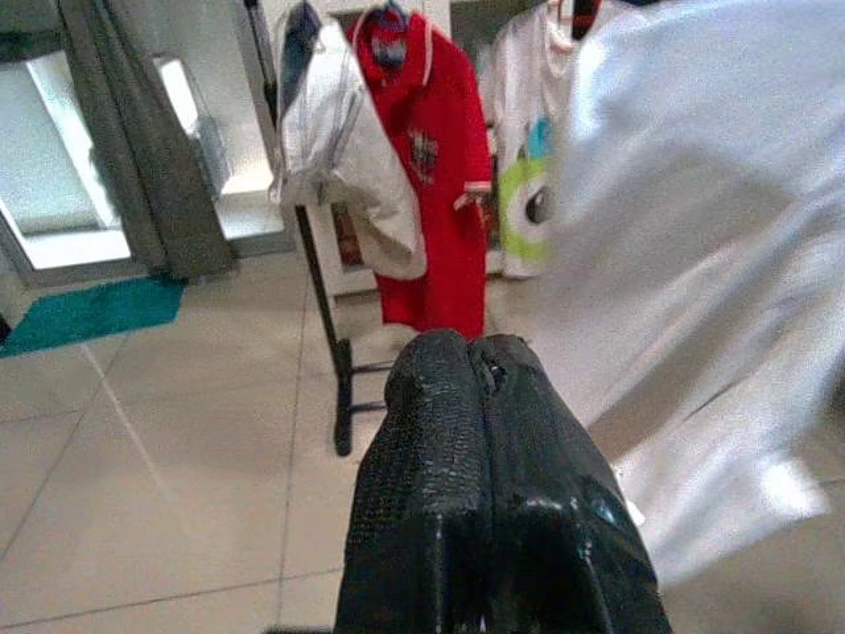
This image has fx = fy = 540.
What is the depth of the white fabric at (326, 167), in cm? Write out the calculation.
True size ~ 21.0 cm
Edge pixels: (271, 192), (388, 141)
Apparent size = sqrt((388 - 271)**2 + (192 - 141)**2) = 128 px
Distance = focal length * true size / apparent size = 540 * 21.0 / 128 = 88.6 cm
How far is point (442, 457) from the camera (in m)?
0.061
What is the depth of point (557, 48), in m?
0.919
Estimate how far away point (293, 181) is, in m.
0.851
